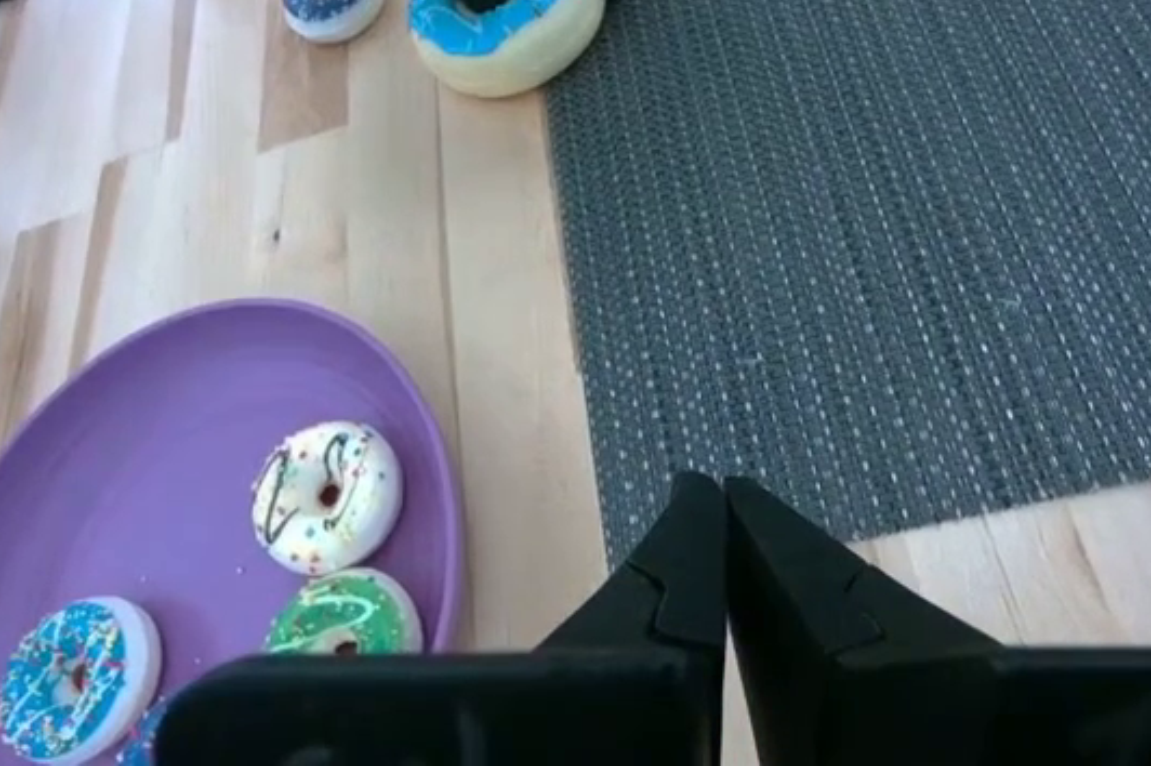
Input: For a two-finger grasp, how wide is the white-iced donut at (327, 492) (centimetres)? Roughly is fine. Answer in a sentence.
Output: Measured across, the white-iced donut at (327, 492) comes to 5cm.
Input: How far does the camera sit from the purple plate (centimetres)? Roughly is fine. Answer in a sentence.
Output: The purple plate has a depth from the camera of 25cm.
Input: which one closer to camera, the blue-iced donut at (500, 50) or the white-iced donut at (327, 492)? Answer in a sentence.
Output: When the blue-iced donut at (500, 50) and the white-iced donut at (327, 492) are compared by distance to the camera, the closer is the white-iced donut.
